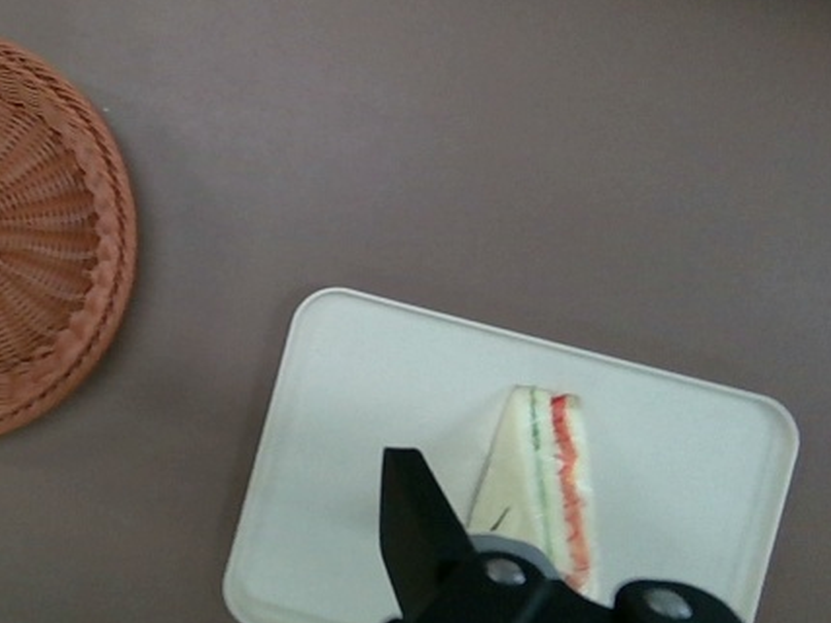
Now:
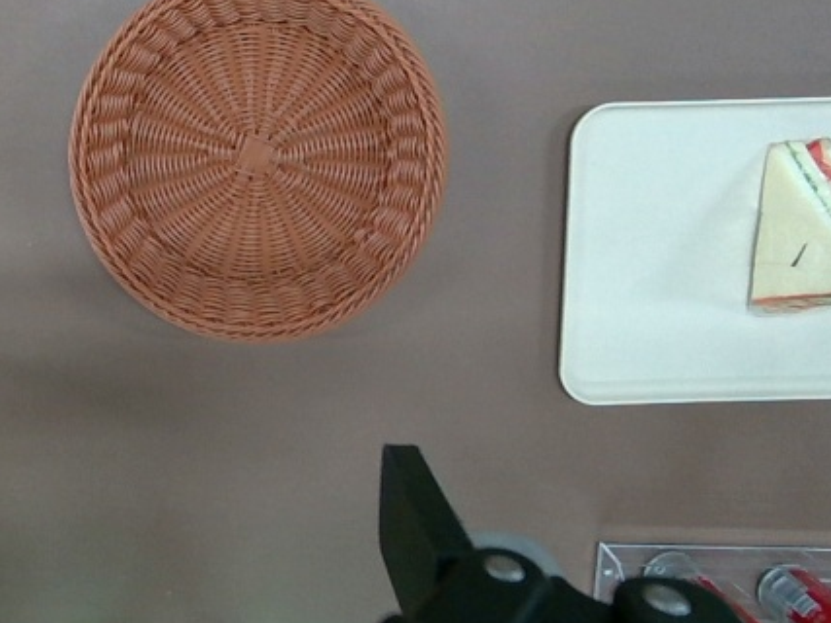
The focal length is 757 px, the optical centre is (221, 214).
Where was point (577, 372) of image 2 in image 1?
[247, 584]
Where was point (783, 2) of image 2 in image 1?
[553, 235]
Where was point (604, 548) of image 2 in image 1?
out of view
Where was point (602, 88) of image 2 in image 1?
[343, 271]
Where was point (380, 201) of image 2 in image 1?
[70, 322]
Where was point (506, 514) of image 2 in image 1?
out of view
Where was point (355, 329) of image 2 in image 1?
[14, 458]
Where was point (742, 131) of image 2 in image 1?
[485, 361]
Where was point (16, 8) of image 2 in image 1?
out of view
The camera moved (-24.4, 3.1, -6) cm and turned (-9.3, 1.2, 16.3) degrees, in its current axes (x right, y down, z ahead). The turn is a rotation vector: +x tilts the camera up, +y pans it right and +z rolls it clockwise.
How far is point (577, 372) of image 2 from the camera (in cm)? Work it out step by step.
Same point in image 1: (247, 584)
Lens distortion: small
With the camera's turn undone = (247, 584) rotated by (9.3, -1.2, -16.3) degrees = (310, 425)
Shift in x = 310 - 577 = -267 px
Pixels from centre = 310 - 221 = 89 px
Depth = (focal length × move right - pixels from centre × move ahead) / shift = (757 × (-24.4) - 89 × (-6)) / (-267) = (-18470.8 - (-534)) / (-267) = -17936.8 / (-267) = 67.2 cm
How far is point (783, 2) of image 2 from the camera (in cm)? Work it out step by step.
Same point in image 1: (553, 235)
Lens distortion: small
With the camera's turn undone = (553, 235) rotated by (9.3, -1.2, -16.3) degrees = (515, 20)
Shift in x = 515 - 783 = -268 px
Pixels from centre = 515 - 221 = 294 px
Depth = (focal length × move right - pixels from centre × move ahead) / shift = (757 × (-24.4) - 294 × (-6)) / (-268) = (-18470.8 - (-1764)) / (-268) = -16706.8 / (-268) = 62.3 cm
